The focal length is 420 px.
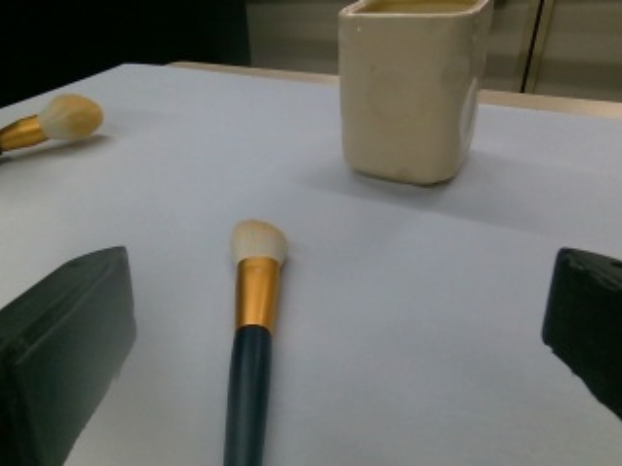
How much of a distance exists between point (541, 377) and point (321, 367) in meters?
0.088

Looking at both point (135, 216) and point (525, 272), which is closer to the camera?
point (525, 272)

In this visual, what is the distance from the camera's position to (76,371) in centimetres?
6.6

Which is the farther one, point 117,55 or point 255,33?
point 255,33

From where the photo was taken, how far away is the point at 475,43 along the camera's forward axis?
0.241m

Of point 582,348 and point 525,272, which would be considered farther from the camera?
point 525,272

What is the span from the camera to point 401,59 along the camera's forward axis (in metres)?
0.243

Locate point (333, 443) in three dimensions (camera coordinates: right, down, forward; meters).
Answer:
(0.008, 0.077, 0.155)

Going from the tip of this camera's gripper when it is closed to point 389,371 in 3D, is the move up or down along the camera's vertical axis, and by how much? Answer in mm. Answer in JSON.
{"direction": "down", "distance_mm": 52}

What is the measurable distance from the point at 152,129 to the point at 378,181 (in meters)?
0.246

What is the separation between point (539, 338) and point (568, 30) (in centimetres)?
139.1

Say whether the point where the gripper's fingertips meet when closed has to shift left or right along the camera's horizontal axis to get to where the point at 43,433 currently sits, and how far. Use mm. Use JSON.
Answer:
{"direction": "left", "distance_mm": 43}

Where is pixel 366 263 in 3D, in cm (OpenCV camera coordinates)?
(3.0, 1.6, 23.3)

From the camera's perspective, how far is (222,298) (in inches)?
8.65

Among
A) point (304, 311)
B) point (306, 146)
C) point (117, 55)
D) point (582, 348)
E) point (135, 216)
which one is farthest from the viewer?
point (117, 55)

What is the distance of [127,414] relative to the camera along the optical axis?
16.9cm

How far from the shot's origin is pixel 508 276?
0.216m

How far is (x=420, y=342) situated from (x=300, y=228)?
107 mm

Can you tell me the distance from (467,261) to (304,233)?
0.309 ft

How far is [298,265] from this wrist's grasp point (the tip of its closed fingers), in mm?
125

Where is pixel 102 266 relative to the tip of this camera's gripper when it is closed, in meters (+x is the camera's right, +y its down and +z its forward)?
(-0.043, 0.000, -0.038)

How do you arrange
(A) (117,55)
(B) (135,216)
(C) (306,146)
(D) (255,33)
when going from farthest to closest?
(D) (255,33), (A) (117,55), (C) (306,146), (B) (135,216)

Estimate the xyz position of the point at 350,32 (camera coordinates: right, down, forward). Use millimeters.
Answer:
(24, -120, 251)

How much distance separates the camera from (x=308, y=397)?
0.171 m

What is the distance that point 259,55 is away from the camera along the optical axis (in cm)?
178.1

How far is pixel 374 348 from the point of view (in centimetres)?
18.8

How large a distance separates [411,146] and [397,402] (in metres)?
0.164
